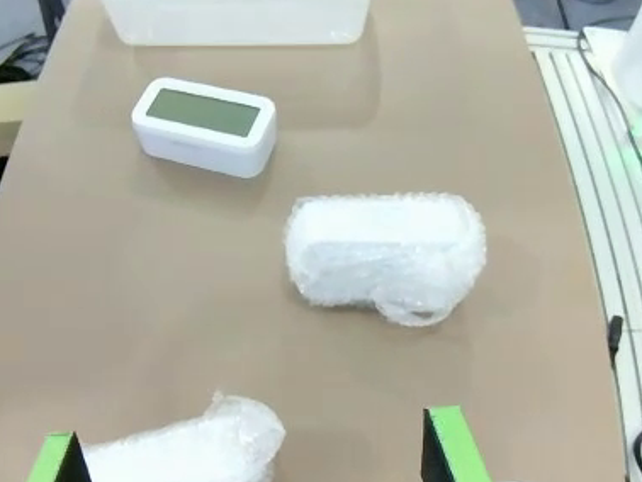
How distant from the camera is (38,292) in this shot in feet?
1.723

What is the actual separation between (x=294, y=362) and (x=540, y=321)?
221 mm

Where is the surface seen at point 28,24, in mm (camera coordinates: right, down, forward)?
(-1131, -871, 2139)

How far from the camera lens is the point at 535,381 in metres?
0.495

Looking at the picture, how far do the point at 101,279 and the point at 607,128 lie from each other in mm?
721

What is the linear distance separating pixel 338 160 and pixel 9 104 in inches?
53.00

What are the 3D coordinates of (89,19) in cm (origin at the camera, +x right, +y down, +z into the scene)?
(-29.7, -29.5, 73.4)

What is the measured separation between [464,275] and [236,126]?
256 mm

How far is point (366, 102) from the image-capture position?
2.152ft

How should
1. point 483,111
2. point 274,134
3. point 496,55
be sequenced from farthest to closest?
point 496,55 > point 483,111 > point 274,134

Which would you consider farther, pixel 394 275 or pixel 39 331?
pixel 39 331

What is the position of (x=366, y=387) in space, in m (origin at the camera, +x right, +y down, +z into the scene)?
(0.038, 0.118, 0.491)

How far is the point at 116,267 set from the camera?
0.542 metres

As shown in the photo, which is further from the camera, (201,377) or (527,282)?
(527,282)

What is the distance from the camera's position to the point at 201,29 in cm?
67.1

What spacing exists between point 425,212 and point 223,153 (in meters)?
0.205

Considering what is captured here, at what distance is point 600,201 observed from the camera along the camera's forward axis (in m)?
0.764

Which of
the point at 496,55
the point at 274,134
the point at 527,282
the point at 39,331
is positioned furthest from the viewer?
the point at 496,55

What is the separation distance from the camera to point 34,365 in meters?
0.487

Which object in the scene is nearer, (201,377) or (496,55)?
(201,377)

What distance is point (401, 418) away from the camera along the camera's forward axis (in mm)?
478

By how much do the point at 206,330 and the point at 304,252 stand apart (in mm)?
117

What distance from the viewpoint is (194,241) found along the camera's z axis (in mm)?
559
